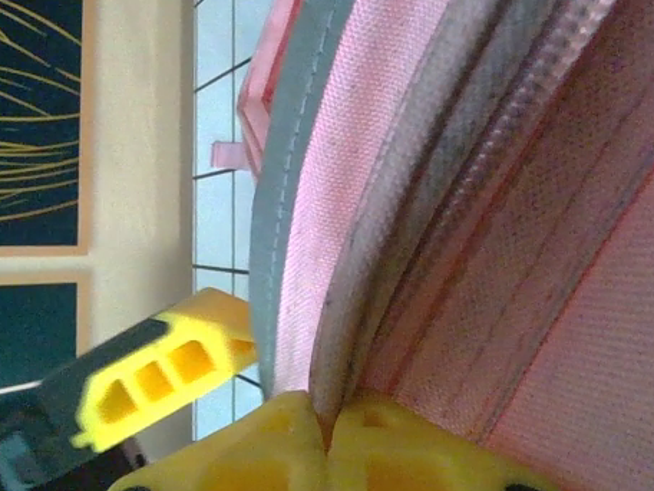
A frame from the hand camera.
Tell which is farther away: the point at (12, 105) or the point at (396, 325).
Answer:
point at (12, 105)
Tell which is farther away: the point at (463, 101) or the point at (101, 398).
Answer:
point at (101, 398)
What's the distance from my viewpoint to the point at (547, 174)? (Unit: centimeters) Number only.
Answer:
7
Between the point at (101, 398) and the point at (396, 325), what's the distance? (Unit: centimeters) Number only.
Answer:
11
